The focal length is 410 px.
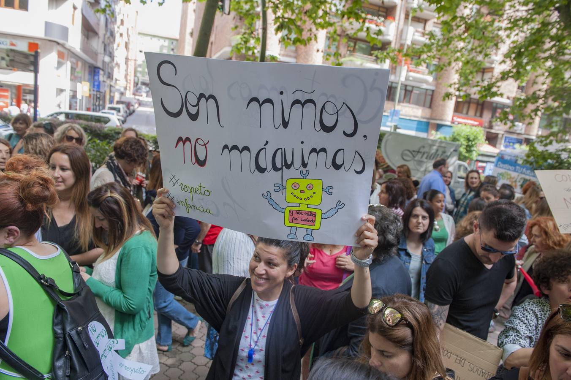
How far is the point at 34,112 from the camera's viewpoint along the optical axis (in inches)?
314

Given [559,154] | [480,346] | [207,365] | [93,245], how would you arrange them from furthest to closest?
[559,154], [207,365], [93,245], [480,346]

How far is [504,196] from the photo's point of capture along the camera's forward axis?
666 centimetres

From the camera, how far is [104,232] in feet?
9.39

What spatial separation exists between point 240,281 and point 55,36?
724 inches

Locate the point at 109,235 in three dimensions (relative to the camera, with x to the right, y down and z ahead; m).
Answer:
(-1.14, 0.30, 2.63)

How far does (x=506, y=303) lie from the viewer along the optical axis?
17.8ft

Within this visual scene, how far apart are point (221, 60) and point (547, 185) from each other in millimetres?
2597

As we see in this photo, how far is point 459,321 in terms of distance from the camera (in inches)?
105

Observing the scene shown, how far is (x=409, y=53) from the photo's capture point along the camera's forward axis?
955 cm

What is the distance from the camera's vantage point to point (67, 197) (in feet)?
10.4

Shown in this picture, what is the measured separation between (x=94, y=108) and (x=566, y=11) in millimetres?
32249

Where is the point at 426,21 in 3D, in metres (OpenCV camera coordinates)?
(11.63, -13.90, 33.53)

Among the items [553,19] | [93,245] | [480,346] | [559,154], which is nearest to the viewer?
[480,346]

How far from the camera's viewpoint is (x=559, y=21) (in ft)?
22.8

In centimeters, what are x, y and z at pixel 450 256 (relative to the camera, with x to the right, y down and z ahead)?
(107, 43, 263)

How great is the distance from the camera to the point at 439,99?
114ft

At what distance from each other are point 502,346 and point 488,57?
954 cm

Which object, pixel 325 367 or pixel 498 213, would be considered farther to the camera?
pixel 498 213

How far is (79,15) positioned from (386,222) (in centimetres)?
2311

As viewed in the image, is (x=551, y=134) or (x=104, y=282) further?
(x=551, y=134)

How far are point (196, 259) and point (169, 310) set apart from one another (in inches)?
55.4

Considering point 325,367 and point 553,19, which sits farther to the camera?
point 553,19
